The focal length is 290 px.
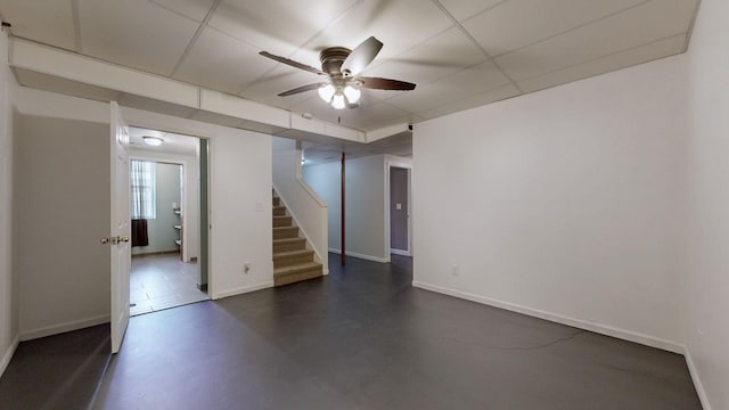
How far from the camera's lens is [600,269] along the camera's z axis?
2627 mm

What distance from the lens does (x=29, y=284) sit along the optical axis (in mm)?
2541

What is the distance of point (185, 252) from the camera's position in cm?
578

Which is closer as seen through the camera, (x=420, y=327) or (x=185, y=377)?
(x=185, y=377)

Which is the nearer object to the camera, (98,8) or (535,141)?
(98,8)

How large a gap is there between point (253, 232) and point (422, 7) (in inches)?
133

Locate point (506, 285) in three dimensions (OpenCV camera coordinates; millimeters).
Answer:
(1602, 907, 3252)

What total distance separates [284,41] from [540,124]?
8.50 ft

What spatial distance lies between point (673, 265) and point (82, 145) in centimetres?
532

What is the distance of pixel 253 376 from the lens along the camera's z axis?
2006 mm

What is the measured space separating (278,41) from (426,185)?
259 cm

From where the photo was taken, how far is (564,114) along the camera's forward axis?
282 cm

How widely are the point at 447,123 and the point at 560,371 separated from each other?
286 centimetres

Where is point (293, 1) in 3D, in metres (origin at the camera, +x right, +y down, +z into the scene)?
(-0.42, -1.21, 1.71)

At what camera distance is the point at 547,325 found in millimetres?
2828

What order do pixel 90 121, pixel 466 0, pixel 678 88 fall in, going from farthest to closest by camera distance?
pixel 90 121, pixel 678 88, pixel 466 0

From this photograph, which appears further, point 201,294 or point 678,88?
point 201,294

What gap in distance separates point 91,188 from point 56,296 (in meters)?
1.04

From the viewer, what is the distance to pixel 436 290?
3.90 m

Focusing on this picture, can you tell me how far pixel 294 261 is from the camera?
477cm

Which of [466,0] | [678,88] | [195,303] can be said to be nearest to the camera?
[466,0]

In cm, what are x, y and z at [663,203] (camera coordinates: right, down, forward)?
(243, -1, 234)

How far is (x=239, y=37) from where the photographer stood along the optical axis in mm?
2062
